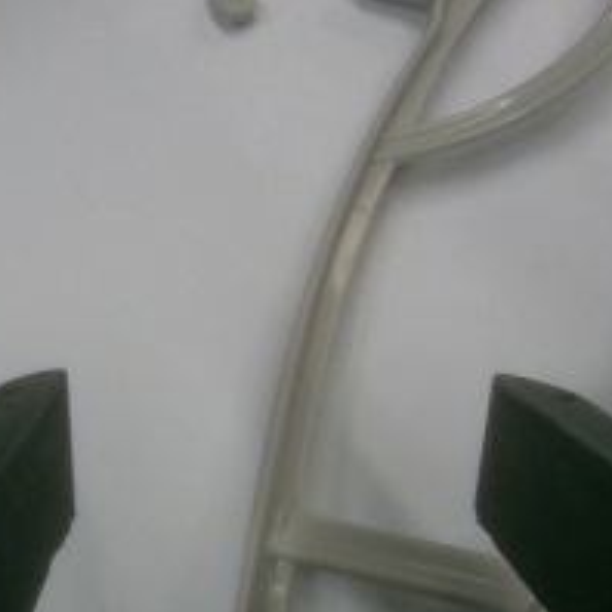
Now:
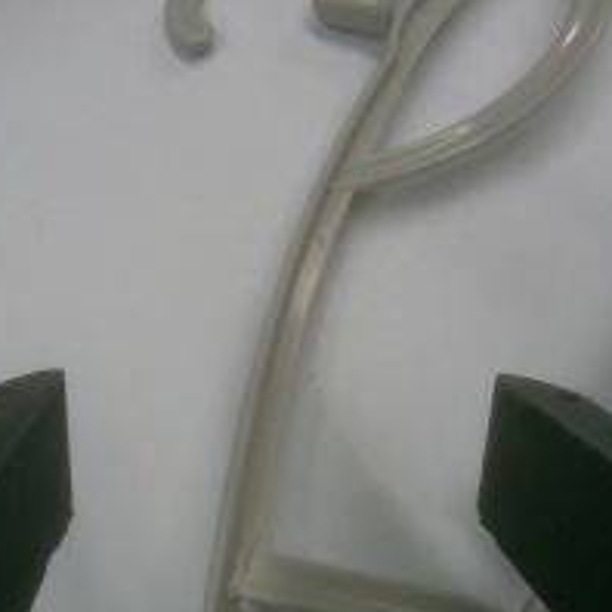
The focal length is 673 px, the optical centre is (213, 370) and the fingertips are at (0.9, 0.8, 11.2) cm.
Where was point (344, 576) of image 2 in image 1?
[378, 536]
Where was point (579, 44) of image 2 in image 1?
out of view
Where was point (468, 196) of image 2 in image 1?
[509, 169]
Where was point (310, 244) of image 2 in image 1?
[350, 216]
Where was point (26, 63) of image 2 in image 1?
[69, 33]
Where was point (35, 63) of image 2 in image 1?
[78, 33]
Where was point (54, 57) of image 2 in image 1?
[96, 27]
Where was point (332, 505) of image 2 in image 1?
[367, 469]
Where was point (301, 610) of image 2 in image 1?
[335, 568]
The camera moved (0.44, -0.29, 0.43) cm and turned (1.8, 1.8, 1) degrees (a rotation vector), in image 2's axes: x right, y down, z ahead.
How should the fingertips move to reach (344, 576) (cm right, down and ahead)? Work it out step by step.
Match in image 1: (378, 536)
Lens distortion: small
With the camera's turn undone = (378, 536) rotated by (-1.8, -1.8, -1) degrees = (360, 555)
Shift in y = 555 - 576 = -21 px
Pixels from centre = 555 - 370 = 185 px
Depth = (focal length * move down - pixels from centre * move ahead) / shift = (673 * (-0.29) - 185 * 0.43) / (-21) = (-195.17 - 79.55) / (-21) = -274.72 / (-21) = 13.1 cm
Right of the camera = (x - centre x) * depth / focal length = (344 - 213) * 13.1 / 673 = 2.5 cm
Down from the camera = (y - centre y) * depth / focal length = (576 - 370) * 13.1 / 673 = 4.0 cm
Offset = (right, down, depth) - fingertips = (2.5, 4.0, 13.1) - (0.9, 0.8, 11.2) = (1.6, 3.2, 1.9) cm
Between the fingers? no
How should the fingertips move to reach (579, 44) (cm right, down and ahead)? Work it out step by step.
Match in image 1: out of view, so can't triangulate
Depth by eye ≈ 17.0 cm
Right of the camera = (x - centre x) * depth / focal length = (579 - 213) * 17.0 / 673 = 9.2 cm
Down from the camera = (y - centre y) * depth / focal length = (44 - 370) * 17.0 / 673 = -8.2 cm
Offset = (right, down, depth) - fingertips = (9.2, -8.2, 17.0) - (0.9, 0.8, 11.2) = (8.3, -9.0, 5.8) cm
Between the fingers? no
